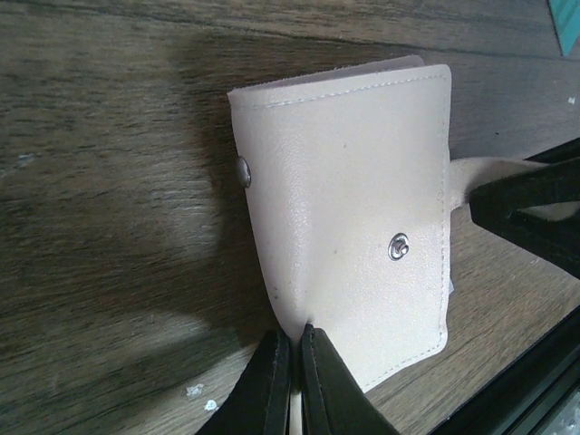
The spot at pixel (382, 362) or the spot at pixel (107, 266): which one is farther away from the camera?

The spot at pixel (382, 362), I'd say.

Of the spot at pixel (488, 272) and the spot at pixel (159, 112), which sits deeper in the scene?

The spot at pixel (488, 272) is further.

Estimate the camera's range to the spot at pixel (333, 236). Answer in millimetres.

That's 94 mm.

Distance of the spot at pixel (250, 278) from the lens? Answer in millimetres.

98 mm.

How far away does the spot at pixel (557, 285) sit from the point where this was shot? Answer in millimetres.

Its depth is about 242 mm.

need distance the spot at pixel (382, 362) to the spot at pixel (488, 272)
Answer in millimetres.

Approximately 88 mm.

